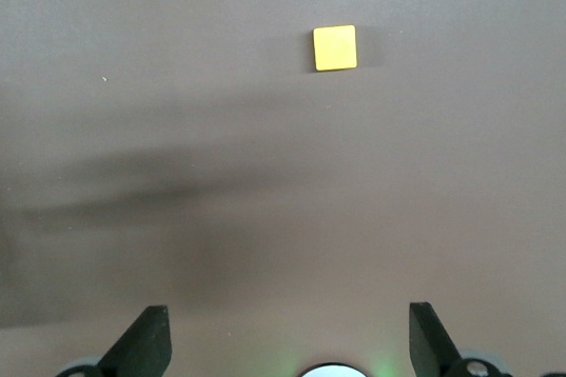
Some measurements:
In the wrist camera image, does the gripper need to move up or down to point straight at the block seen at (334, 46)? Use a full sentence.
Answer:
For the jaws to point directly at the block seen at (334, 46), the camera frame direction is up.
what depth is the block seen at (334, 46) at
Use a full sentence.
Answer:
From where the picture was taken, the block seen at (334, 46) is about 49.3 centimeters away.
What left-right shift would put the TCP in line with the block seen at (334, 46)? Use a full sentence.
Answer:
Laterally, the block seen at (334, 46) lies away from the gripper tips by 3.6 centimeters to the right.
